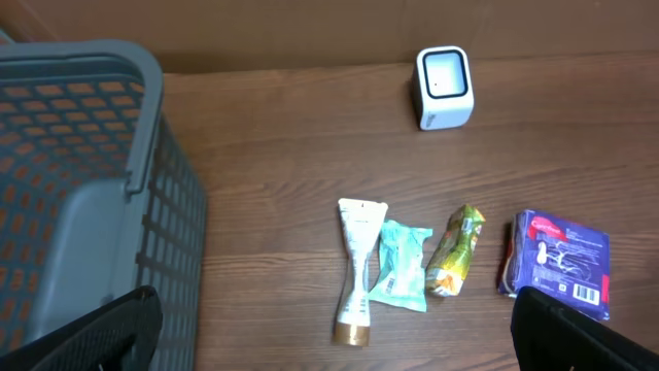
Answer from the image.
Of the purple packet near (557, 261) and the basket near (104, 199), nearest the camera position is the purple packet.
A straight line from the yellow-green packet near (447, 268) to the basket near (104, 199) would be 55 centimetres long.
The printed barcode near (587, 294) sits 45 centimetres from the camera.
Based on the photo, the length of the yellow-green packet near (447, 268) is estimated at 14 centimetres.
